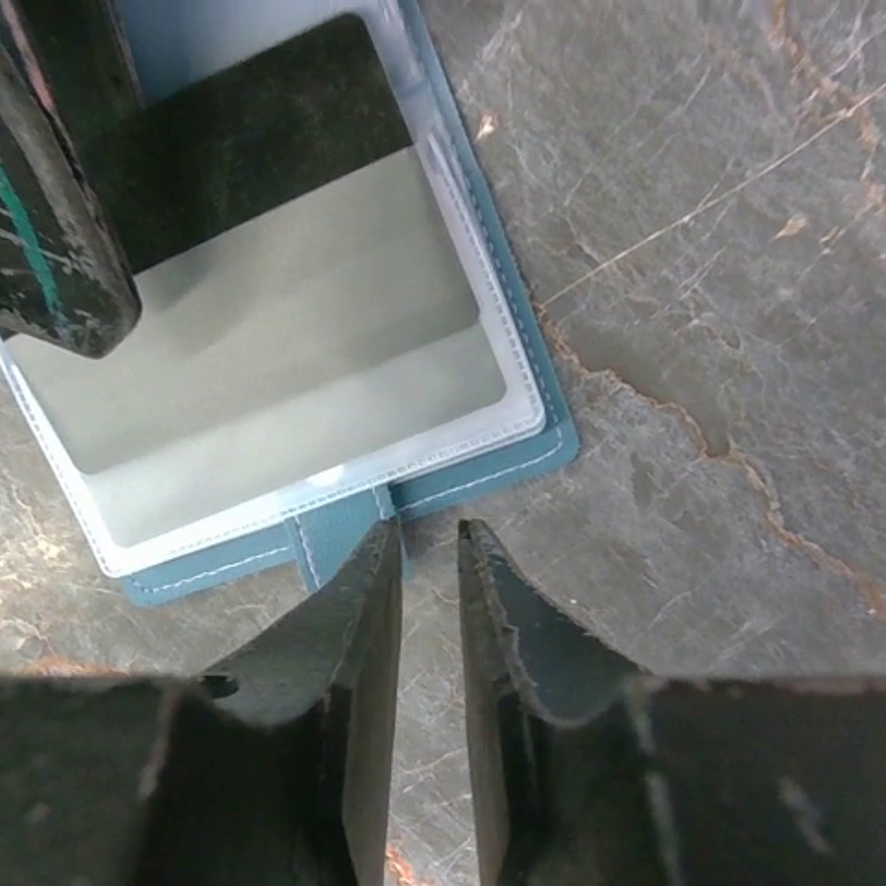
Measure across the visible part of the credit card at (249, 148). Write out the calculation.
Actual size ~ 2.3 cm
Opposite edges: (215, 75), (276, 205)
Size in the image = sqrt((276 - 215)**2 + (205 - 75)**2) = 144 px
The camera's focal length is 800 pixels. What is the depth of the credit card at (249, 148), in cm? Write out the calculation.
Distance = focal length * actual size / size in the image = 800 * 2.3 / 144 = 12.8 cm
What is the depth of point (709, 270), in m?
0.15
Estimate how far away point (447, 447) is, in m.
0.15
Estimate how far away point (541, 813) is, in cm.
5.2
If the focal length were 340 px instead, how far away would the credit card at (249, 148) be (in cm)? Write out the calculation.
Distance = focal length * actual size / size in the image = 340 * 2.3 / 144 = 5.4 cm
